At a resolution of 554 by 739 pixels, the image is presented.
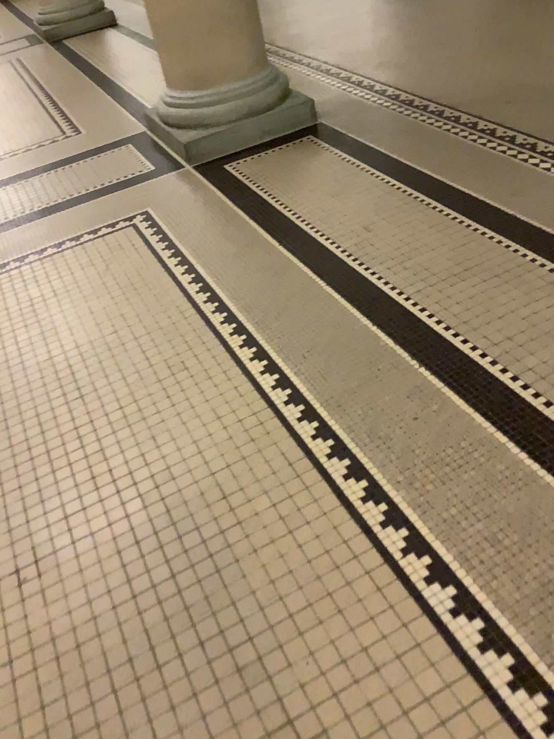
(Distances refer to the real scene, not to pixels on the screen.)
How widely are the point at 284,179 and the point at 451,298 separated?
1218 mm

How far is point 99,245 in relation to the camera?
2.80m

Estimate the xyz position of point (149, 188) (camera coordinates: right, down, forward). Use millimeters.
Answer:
(-616, -871, 3186)

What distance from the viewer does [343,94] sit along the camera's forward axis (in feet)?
12.3

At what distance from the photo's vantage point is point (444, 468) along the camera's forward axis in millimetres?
1529

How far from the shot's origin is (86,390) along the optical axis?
2021 millimetres

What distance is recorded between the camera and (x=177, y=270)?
2.49m

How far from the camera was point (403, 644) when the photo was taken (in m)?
1.24

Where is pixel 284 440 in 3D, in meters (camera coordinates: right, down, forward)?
(0.02, 0.18, 1.70)

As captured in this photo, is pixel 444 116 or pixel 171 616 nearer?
pixel 171 616

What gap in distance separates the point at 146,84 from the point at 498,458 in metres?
4.18

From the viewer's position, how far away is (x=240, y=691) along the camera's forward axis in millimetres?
1227

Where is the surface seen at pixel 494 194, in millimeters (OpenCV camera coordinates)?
(828, -663, 2502)

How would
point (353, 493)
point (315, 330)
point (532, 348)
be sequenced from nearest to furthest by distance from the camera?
point (353, 493) → point (532, 348) → point (315, 330)

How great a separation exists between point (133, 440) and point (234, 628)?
0.66 meters

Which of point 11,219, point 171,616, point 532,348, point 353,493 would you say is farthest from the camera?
point 11,219

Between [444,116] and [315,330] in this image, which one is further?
[444,116]

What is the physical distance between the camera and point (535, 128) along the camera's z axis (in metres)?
2.93

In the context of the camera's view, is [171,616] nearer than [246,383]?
Yes

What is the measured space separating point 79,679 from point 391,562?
0.65 meters

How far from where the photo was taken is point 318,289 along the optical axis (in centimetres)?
221

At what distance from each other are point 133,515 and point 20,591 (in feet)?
0.95

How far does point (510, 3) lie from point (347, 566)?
14.7ft
